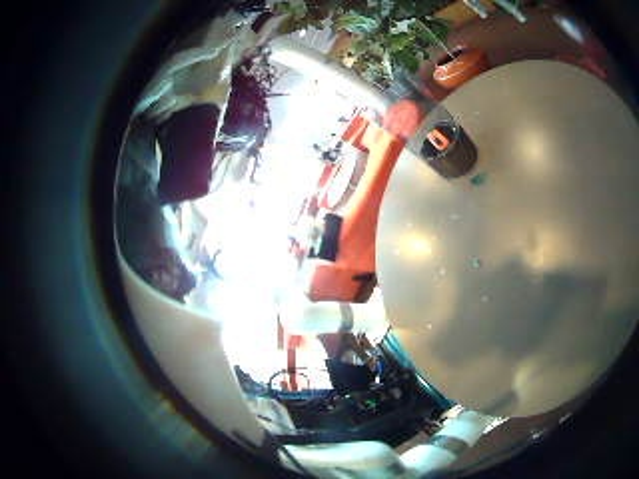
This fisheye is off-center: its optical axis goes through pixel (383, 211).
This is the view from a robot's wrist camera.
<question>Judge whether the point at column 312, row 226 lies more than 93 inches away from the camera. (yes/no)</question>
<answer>no</answer>
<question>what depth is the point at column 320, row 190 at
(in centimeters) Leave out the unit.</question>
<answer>367.3</answer>
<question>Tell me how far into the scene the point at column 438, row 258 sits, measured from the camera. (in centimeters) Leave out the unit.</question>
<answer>30.9</answer>
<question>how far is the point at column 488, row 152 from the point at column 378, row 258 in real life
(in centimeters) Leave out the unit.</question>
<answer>42.8</answer>
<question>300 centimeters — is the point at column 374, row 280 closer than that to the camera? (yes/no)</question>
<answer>yes</answer>
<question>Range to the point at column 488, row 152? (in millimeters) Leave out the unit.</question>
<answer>283</answer>
